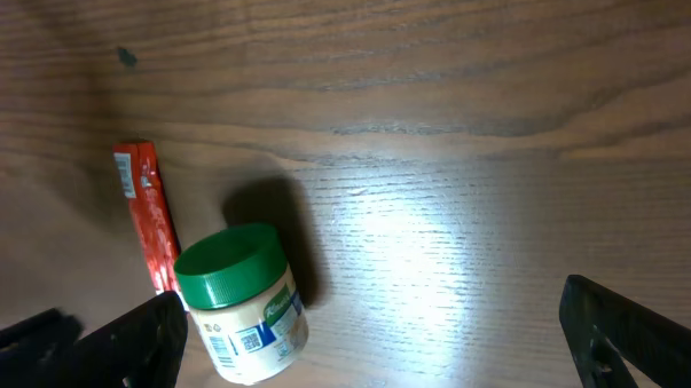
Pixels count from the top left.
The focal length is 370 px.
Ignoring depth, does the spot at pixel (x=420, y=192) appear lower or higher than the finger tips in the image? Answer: The spot at pixel (x=420, y=192) is higher in the image.
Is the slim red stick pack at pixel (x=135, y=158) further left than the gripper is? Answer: Yep
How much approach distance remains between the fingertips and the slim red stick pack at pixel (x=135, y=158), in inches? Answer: 6.8 inches ahead.
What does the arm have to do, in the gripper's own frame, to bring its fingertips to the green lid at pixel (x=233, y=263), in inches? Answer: The TCP reaches the green lid at pixel (x=233, y=263) after a tool-frame translation of 2.9 inches to the left, 2.3 inches down and 3.9 inches forward.
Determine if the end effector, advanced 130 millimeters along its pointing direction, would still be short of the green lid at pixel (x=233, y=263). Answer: Nope
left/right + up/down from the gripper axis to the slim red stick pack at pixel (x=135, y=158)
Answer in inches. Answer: Move 6.4 inches to the left and 0.9 inches down.
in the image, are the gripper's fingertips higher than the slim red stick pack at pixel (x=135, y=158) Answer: Nope.
